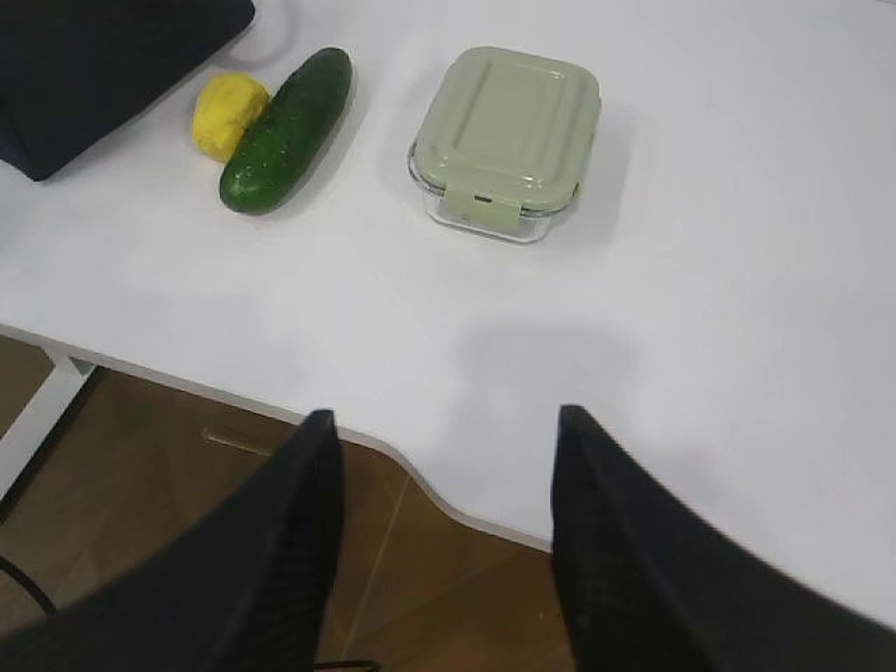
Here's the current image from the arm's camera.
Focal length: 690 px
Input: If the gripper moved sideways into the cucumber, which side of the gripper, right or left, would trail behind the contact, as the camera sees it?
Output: right
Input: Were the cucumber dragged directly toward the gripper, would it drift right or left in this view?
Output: right
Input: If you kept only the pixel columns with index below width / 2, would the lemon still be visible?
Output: yes
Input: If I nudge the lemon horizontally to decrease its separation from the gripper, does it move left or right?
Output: right
